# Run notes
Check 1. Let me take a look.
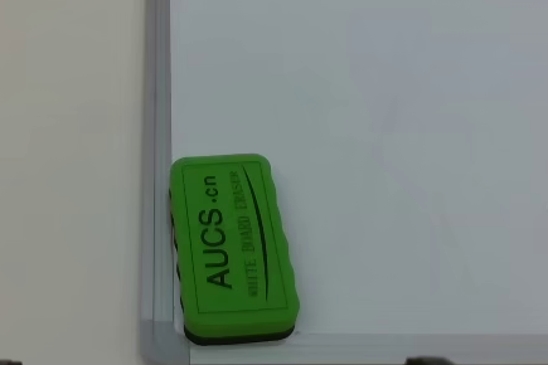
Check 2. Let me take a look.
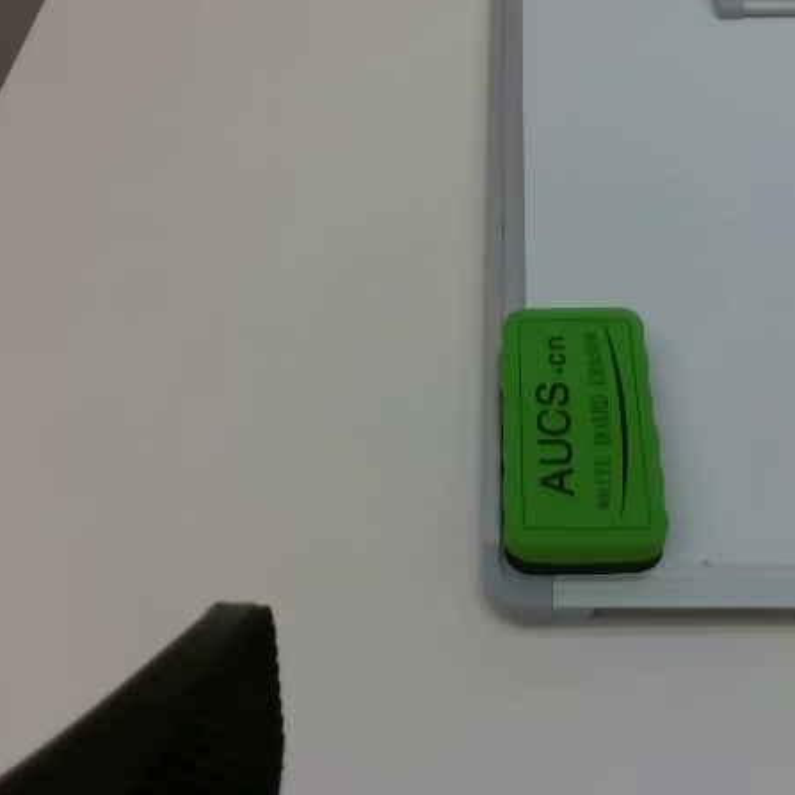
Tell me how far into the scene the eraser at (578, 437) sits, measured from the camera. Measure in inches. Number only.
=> 16.3
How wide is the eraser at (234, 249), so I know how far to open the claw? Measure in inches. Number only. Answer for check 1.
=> 2.4
